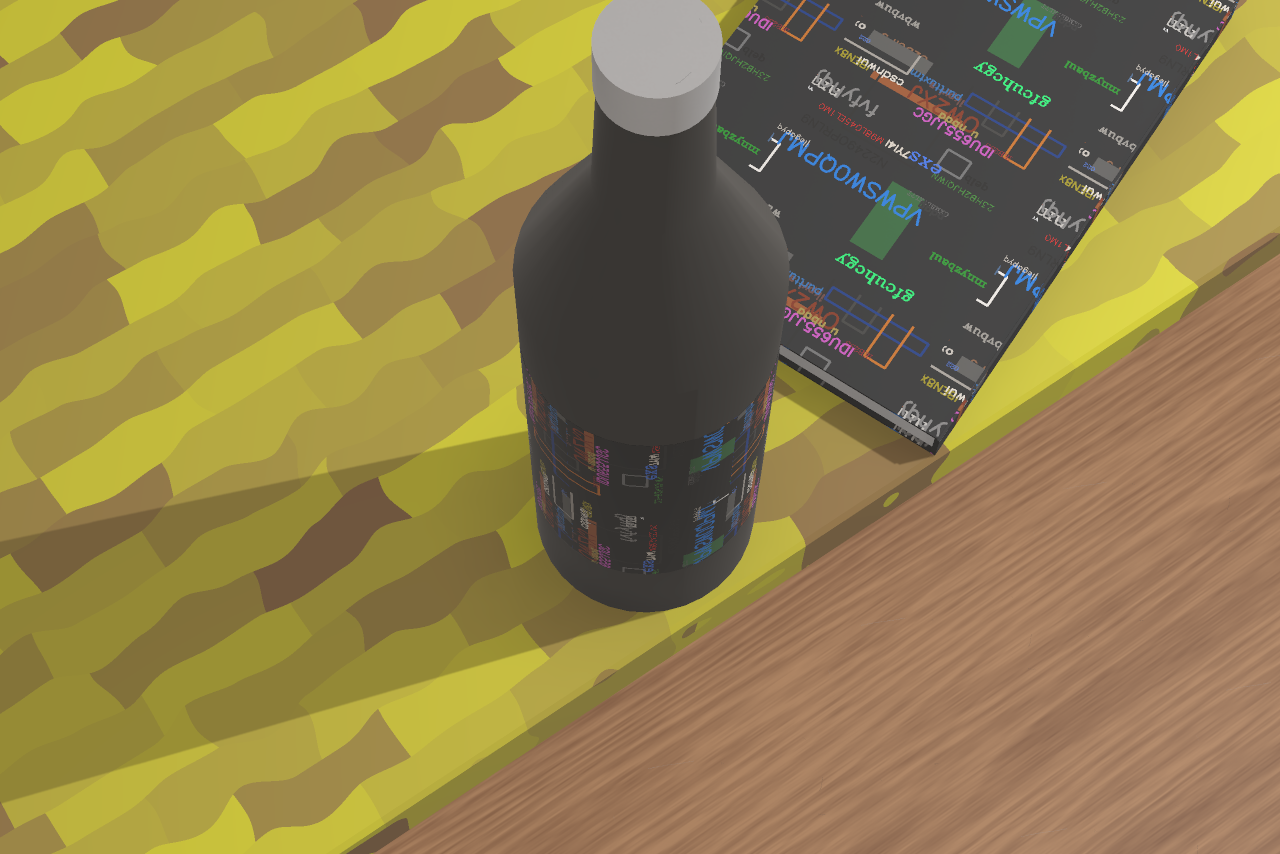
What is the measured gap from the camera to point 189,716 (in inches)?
30.51

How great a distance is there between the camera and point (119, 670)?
78.1cm

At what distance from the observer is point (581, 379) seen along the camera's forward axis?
0.62 metres

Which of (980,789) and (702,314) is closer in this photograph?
(702,314)

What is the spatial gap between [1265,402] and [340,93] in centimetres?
109.9

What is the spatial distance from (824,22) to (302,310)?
0.730 feet

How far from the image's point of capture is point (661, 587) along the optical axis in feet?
2.52

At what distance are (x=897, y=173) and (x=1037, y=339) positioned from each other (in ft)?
0.26

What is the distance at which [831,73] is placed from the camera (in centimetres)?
85.7

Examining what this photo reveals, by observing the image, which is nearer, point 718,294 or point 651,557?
point 718,294

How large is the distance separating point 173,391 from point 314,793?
0.513 feet

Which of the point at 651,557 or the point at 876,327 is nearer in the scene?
the point at 651,557

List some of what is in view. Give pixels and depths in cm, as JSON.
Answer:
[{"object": "bottle", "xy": [649, 325], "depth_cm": 60.1}]

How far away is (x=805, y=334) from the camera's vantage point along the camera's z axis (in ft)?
2.67

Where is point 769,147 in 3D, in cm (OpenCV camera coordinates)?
(4.7, -10.2, 84.5)

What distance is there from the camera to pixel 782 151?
84.4cm

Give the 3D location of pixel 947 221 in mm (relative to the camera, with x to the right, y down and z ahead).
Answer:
(111, -74, 833)

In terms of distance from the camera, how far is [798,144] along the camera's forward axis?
0.84 metres
